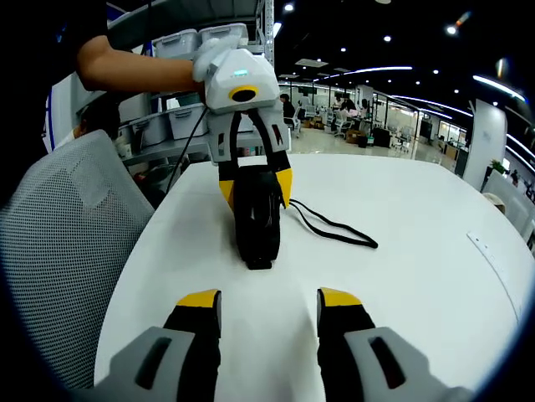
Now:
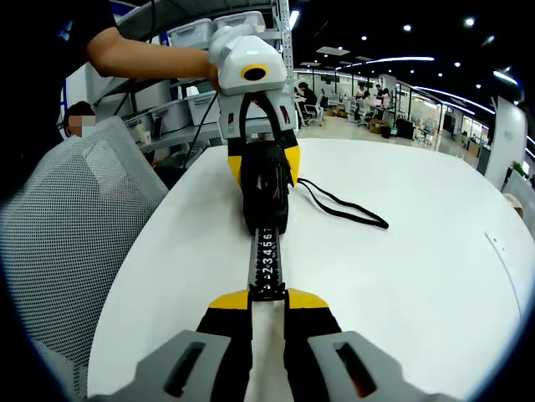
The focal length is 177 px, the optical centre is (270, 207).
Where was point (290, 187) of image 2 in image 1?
[281, 209]
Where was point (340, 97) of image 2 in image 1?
[317, 109]
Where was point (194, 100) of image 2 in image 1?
[175, 114]
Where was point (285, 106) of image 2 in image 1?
[277, 125]
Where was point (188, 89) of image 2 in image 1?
[168, 101]
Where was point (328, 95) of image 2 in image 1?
[305, 107]
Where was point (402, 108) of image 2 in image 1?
[379, 117]
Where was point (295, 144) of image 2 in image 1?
[287, 167]
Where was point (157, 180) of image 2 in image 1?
[143, 199]
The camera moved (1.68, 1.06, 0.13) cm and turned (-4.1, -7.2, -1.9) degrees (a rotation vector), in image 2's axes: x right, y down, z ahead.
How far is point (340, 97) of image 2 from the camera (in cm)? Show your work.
Match in image 1: (317, 109)
Lens distortion: too large to triangulate
Estimated depth ≈ 479.1 cm
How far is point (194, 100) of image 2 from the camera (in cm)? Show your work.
Match in image 1: (175, 114)
Lens distortion: too large to triangulate
Estimated depth ≈ 96.9 cm
